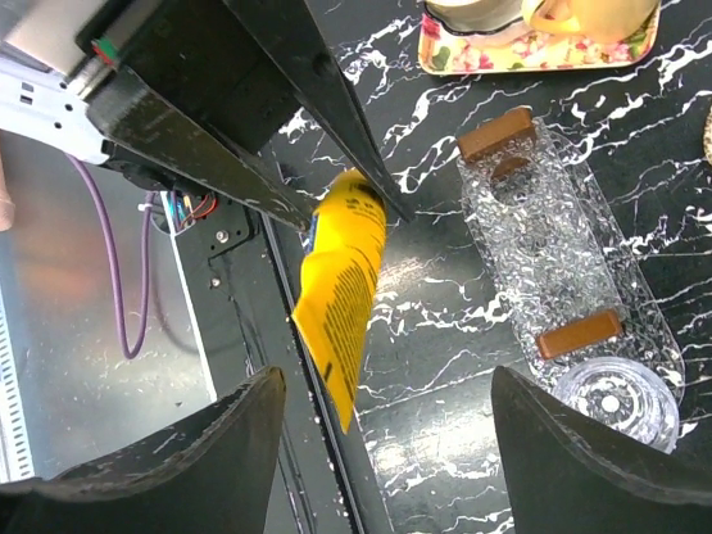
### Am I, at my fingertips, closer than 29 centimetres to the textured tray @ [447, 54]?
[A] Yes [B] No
B

